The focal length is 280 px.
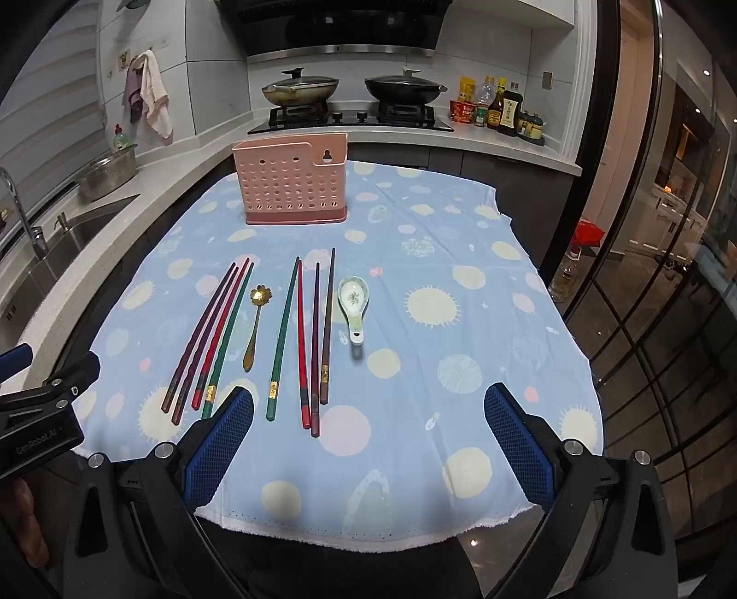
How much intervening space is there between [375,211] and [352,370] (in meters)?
0.325

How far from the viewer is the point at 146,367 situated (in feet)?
0.844

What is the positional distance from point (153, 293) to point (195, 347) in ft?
0.514

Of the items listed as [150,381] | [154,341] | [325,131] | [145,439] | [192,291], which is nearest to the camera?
[145,439]

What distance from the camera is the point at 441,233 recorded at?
0.456 metres

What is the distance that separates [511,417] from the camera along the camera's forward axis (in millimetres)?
87

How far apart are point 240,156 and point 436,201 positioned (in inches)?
15.13

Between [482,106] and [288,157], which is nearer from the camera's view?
[288,157]

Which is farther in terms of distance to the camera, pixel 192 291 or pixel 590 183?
pixel 590 183

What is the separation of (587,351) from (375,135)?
145.7 centimetres

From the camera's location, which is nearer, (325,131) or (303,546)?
(303,546)

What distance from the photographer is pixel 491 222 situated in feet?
1.639

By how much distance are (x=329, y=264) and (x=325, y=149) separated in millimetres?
215

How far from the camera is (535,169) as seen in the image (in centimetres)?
84.8

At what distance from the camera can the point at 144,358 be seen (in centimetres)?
26.6

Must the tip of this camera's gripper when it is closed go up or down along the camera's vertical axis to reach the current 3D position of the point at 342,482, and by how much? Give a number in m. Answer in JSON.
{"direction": "down", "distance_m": 0.103}

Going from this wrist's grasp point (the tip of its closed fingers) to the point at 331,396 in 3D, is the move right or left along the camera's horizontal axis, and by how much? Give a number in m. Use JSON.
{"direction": "left", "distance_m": 0.037}

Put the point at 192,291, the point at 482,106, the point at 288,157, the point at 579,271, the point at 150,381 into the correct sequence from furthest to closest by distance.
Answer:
the point at 579,271 → the point at 482,106 → the point at 288,157 → the point at 192,291 → the point at 150,381

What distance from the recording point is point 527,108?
104.9 cm

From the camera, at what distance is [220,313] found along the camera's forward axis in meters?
0.320

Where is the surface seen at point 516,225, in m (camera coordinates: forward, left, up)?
(1.039, -0.607, 0.352)

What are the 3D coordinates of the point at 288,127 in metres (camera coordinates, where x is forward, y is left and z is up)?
(0.840, 0.292, 0.649)

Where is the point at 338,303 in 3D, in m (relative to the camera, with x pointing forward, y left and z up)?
(0.339, 0.038, 0.007)

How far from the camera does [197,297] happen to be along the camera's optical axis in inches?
13.29

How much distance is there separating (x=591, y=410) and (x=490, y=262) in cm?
26.3

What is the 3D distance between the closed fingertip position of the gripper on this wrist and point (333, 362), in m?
0.159

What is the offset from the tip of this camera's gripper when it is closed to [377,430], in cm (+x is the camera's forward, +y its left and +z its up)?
(10.4, -0.5, -6.8)
